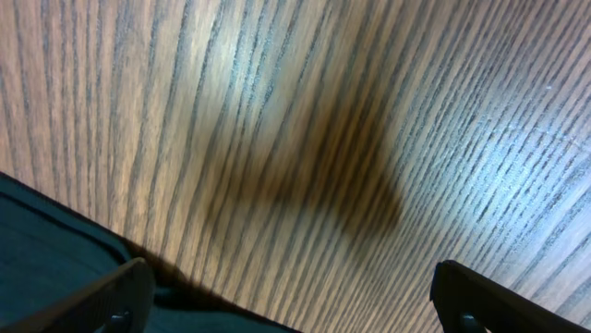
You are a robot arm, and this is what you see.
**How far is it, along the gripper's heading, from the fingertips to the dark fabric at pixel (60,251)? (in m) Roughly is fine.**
0.04 m

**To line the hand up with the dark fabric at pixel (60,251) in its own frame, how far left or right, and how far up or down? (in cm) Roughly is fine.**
Left 11 cm, down 3 cm

